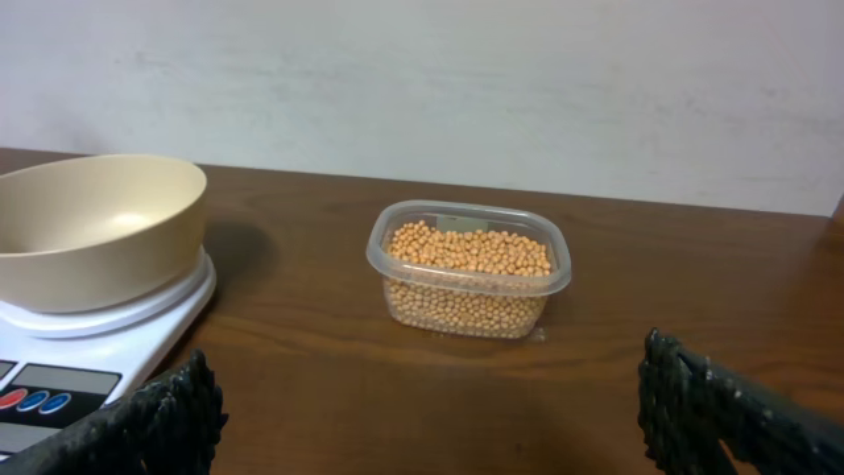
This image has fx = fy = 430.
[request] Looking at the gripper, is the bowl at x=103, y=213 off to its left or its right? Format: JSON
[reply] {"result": "left"}
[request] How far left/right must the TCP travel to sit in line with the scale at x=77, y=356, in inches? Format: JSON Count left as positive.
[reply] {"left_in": 9.0}
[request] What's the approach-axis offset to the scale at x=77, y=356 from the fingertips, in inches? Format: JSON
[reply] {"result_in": 5.9}
